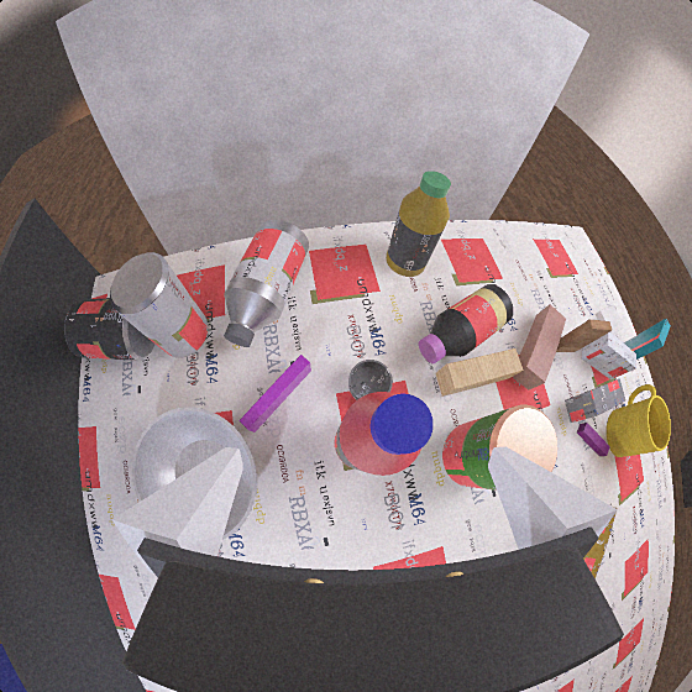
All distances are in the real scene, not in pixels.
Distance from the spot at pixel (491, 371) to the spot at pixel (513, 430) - 10.7 cm
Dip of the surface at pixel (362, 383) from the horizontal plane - 0°
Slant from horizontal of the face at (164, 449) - 52°
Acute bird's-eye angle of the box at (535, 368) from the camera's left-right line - 52°
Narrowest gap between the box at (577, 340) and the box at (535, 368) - 0.8 cm
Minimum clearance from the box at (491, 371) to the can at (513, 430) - 3.6 cm
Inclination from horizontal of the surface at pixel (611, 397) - 0°
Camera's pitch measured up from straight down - 22°
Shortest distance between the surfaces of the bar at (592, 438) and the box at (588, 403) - 0.7 cm
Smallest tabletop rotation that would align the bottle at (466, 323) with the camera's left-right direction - 33°
